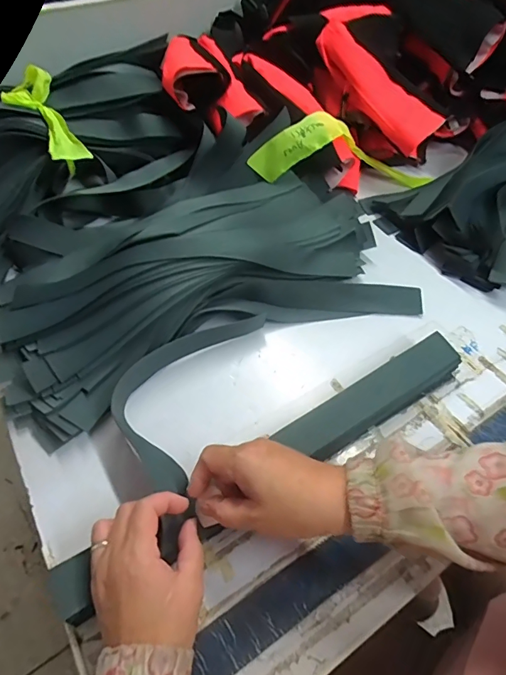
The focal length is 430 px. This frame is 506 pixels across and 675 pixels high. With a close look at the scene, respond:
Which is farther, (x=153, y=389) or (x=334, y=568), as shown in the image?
(x=153, y=389)

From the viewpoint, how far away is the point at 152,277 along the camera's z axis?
1.626 ft

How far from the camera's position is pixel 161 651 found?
0.297 meters

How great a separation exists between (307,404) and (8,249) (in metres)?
0.430

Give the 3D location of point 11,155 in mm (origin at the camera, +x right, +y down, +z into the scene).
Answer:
(-324, -246, 572)

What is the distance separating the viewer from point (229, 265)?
507mm

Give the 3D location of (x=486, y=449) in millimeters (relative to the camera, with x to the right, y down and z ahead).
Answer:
(174, 83, 320)

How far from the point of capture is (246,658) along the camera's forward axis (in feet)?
1.173

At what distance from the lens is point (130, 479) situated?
0.430 metres

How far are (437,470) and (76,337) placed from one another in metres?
0.381

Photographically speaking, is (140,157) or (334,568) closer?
(334,568)

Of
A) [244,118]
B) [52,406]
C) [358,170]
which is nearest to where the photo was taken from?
[52,406]

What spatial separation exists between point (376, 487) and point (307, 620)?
152mm

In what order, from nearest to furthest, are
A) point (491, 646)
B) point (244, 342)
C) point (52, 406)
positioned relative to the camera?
1. point (491, 646)
2. point (52, 406)
3. point (244, 342)

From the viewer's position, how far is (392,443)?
1.061ft

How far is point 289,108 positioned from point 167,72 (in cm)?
18.4

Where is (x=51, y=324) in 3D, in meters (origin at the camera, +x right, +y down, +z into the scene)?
(-0.228, -0.016, 0.493)

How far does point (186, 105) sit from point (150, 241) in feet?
0.792

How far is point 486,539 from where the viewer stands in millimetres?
299

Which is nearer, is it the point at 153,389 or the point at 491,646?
the point at 491,646

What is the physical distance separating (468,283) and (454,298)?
0.037 m

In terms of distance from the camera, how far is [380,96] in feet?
1.950

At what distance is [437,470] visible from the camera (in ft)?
1.022
